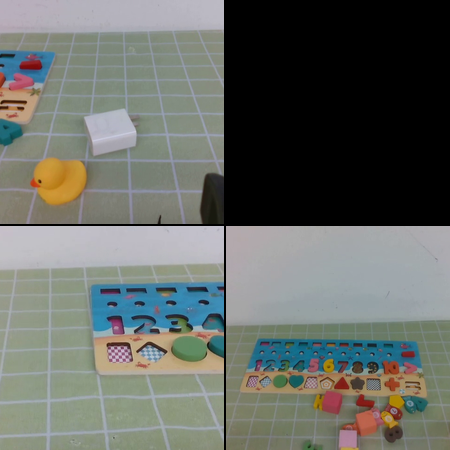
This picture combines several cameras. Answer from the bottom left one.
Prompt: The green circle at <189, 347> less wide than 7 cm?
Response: Yes.

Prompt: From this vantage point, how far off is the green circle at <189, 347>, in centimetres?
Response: 39 cm.

